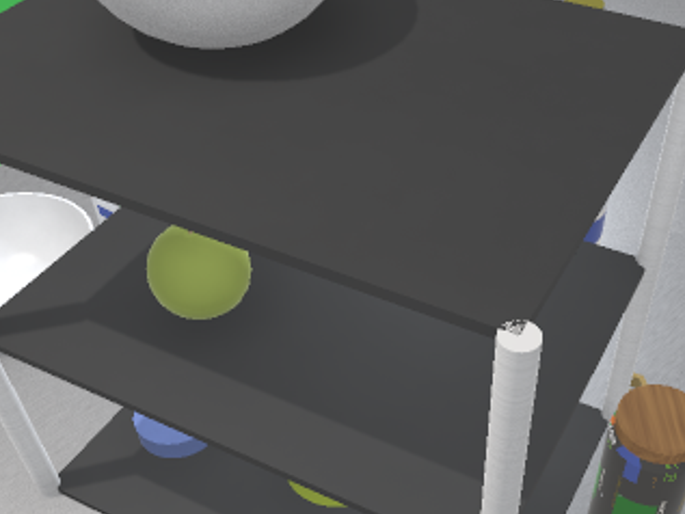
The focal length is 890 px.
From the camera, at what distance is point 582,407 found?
764 millimetres

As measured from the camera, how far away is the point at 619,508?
23.89 inches

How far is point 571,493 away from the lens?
0.696m

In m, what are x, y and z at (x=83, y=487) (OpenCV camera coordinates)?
(-0.213, 0.190, 0.737)

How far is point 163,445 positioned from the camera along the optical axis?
2.438 ft

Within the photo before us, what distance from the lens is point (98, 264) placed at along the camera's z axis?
0.674 metres

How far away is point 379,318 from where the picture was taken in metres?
0.613

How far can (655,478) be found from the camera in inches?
22.39

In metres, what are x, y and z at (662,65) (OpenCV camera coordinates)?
(0.179, -0.107, 0.499)

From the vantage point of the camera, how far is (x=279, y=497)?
0.715m

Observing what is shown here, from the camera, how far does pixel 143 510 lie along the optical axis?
2.345ft
